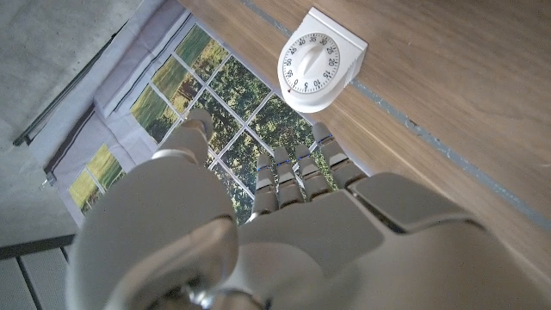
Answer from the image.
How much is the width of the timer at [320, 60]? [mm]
86 mm
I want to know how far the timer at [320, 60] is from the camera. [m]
0.218 m
